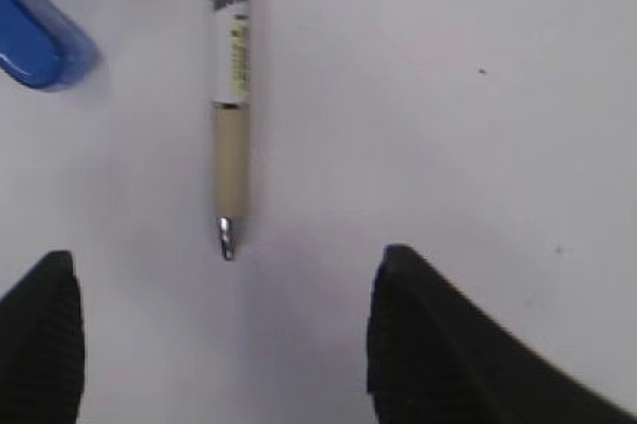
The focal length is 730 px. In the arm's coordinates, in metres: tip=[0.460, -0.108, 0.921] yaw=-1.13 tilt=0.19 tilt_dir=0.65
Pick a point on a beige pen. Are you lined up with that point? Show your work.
Beige pen: at (226, 69)
Where the gripper would land: (230, 103)
Offset right in the image: about -0.001 m
Offset up in the image: about 0.012 m
Image right, in the arm's axes = (cos(yaw), sin(yaw)) = (cos(-1.13), sin(-1.13)) = (0.427, -0.904)
Image up, in the arm's axes = (-sin(yaw), cos(yaw)) = (0.904, 0.427)
Move = offset right * image right + offset up * image up = -0.001 * (0.427, -0.904) + 0.012 * (0.904, 0.427) = (0.010, 0.006) m
New position = tip + move = (0.460, -0.108) + (0.010, 0.006) = (0.470, -0.102) m
Length of the move = sqrt(0.010^2 + 0.006^2) = 0.012 m
Lined up (within 0.02 m)? 0.012 < 0.02, so yes
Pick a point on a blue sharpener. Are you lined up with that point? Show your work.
Blue sharpener: at (29, 31)
Where the gripper would land: (230, 103)
Offset right in the image: about -0.059 m
Offset up in the image: about 0.027 m
Image right, in the arm's axes = (cos(yaw), sin(yaw)) = (cos(-1.13), sin(-1.13)) = (0.427, -0.904)
Image up, in the arm's axes = (-sin(yaw), cos(yaw)) = (0.904, 0.427)
Move = offset right * image right + offset up * image up = -0.059 * (0.427, -0.904) + 0.027 * (0.904, 0.427) = (-0.001, 0.065) m
New position = tip + move = (0.460, -0.108) + (-0.001, 0.065) = (0.459, -0.043) m
Length of the move = sqrt((-0.001)^2 + 0.065^2) = 0.065 m
Lined up (within 0.02 m)? 0.065 >= 0.02, so no
